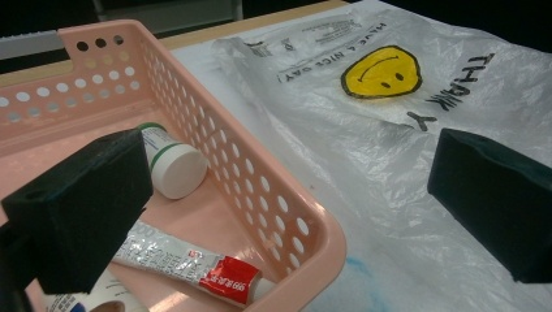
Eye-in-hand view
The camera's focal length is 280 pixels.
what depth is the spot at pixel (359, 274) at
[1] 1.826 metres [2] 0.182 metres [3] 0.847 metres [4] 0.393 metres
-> 2
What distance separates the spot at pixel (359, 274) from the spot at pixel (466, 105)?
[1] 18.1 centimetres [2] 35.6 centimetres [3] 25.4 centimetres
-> 3
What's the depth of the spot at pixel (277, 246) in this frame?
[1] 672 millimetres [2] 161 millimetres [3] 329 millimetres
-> 2
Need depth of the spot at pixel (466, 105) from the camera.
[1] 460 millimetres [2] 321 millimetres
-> 2
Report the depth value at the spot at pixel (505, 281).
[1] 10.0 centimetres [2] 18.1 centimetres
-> 2
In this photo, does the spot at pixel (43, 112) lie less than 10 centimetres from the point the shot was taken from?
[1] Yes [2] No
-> 2
